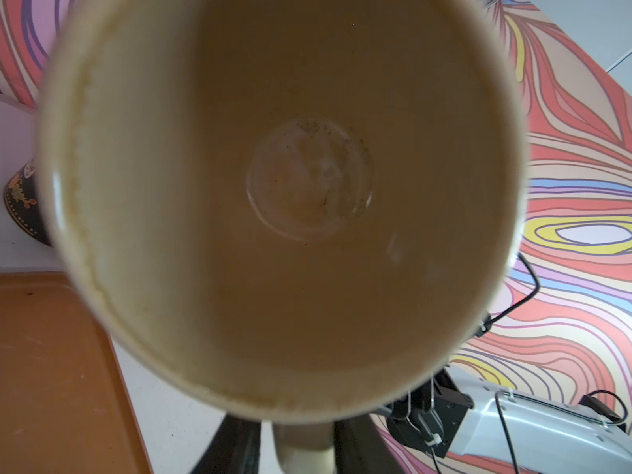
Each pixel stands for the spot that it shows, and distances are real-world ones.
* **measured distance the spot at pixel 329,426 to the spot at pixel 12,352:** 28.6 centimeters
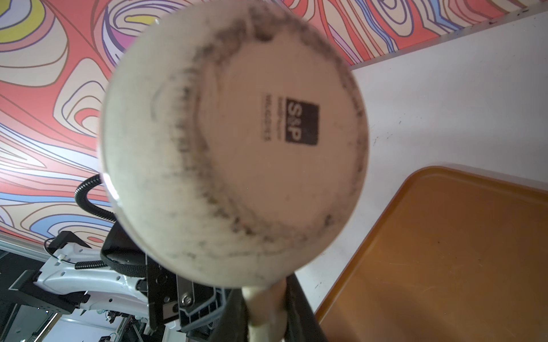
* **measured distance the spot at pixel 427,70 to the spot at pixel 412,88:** 3.7 centimeters
